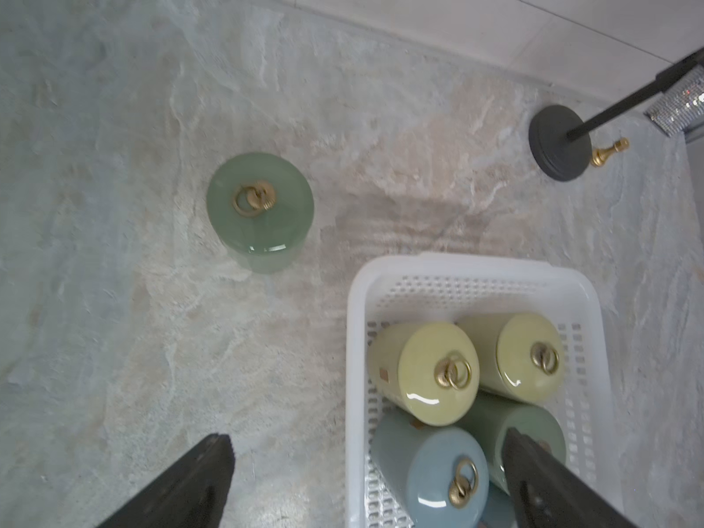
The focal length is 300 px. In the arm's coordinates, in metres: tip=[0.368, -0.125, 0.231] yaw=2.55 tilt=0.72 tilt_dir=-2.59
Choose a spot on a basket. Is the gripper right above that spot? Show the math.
Basket: pixel (461, 267)
Going straight down, the gripper lands at: (298, 365)
Offset right in the picture ≈ 0.123 m
Offset up in the picture ≈ 0.081 m
Picture right, in the arm's axes = (cos(yaw), sin(yaw)) = (cos(2.55), sin(2.55)) = (-0.830, 0.558)
Picture up, in the arm's axes = (-sin(yaw), cos(yaw)) = (-0.558, -0.830)
Move = offset right × picture right + offset up × picture up = 0.123 × (-0.830, 0.558) + 0.081 × (-0.558, -0.830) = (-0.147, 0.001) m
Target = tip + move = (0.368, -0.125) + (-0.147, 0.001) = (0.221, -0.124) m
Distance to move = √((-0.147)² + 0.001²) = 0.147 m
Lined up (within 0.02 m)? 0.147 ≥ 0.02, so no
